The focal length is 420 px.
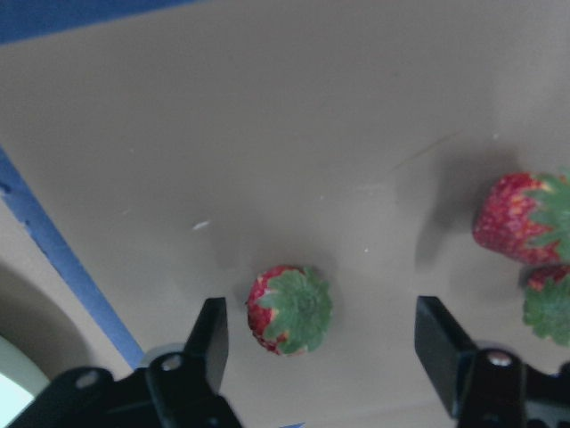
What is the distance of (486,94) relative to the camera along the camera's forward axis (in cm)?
12.4

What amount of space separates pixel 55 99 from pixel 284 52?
62 millimetres

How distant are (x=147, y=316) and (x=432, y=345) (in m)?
0.109

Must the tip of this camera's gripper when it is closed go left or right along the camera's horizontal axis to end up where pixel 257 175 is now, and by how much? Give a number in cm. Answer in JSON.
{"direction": "left", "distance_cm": 2.2}

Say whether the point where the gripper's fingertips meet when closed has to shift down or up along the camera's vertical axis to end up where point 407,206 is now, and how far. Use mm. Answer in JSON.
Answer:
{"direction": "up", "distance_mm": 41}

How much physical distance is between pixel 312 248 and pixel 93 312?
8.9cm

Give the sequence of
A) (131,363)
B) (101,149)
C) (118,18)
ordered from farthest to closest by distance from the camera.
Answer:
1. (131,363)
2. (101,149)
3. (118,18)

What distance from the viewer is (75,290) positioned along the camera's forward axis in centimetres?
15.4

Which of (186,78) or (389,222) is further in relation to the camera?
(389,222)

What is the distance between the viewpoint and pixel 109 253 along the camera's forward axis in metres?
0.145

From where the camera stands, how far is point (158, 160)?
125mm

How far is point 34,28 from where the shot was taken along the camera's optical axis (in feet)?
0.327

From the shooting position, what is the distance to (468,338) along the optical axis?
11.8cm

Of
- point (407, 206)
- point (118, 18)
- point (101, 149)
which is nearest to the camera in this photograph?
point (118, 18)

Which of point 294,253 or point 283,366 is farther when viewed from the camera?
point 283,366

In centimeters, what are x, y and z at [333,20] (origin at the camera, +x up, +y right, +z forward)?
(4.9, 1.1, 10.6)

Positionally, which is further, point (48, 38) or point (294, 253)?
point (294, 253)

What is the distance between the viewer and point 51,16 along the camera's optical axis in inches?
3.88

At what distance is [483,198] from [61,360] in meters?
0.183

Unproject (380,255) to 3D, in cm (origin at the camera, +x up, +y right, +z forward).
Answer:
(-1.6, 3.4, 16.1)

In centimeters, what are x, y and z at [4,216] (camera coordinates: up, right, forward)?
(-0.1, -9.1, 13.1)

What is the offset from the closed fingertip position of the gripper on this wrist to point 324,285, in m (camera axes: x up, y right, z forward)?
(0.012, 0.001, -0.007)

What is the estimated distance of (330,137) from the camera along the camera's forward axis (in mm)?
127

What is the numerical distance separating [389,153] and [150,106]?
0.073 metres

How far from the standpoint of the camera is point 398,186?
14.1 cm

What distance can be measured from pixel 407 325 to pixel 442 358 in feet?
0.234

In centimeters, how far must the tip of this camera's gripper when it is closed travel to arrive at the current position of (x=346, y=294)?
1.9
